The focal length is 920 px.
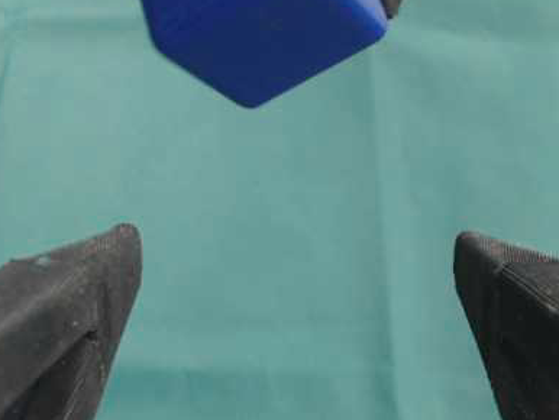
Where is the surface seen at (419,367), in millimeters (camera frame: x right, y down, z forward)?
(74, 83, 485)

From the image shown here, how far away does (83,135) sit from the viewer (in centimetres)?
57.1

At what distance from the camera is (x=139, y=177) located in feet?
1.81

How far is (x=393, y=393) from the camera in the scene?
475 millimetres

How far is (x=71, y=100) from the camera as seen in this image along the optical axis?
588 mm

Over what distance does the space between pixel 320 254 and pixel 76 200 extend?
5.77 inches

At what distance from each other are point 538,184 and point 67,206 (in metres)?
0.28

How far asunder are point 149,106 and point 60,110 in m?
0.06

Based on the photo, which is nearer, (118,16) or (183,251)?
(183,251)

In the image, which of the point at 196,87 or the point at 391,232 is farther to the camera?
the point at 196,87

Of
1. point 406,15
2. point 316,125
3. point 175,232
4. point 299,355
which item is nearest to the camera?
point 299,355

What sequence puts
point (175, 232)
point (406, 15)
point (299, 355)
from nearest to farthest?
1. point (299, 355)
2. point (175, 232)
3. point (406, 15)

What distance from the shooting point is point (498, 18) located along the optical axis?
2.153 feet

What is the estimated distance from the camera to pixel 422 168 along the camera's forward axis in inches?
22.40

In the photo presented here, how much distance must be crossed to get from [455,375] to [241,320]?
117 millimetres

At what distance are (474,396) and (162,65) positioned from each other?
0.29 meters

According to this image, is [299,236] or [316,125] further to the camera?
[316,125]

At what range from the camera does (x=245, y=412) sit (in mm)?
465

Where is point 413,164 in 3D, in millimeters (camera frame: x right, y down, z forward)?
(83, -28, 570)

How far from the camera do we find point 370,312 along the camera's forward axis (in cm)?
50.4

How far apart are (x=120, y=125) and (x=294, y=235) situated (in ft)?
0.44

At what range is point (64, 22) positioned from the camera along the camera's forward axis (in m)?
0.63

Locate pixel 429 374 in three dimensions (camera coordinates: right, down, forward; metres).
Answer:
(0.079, 0.086, 0.483)
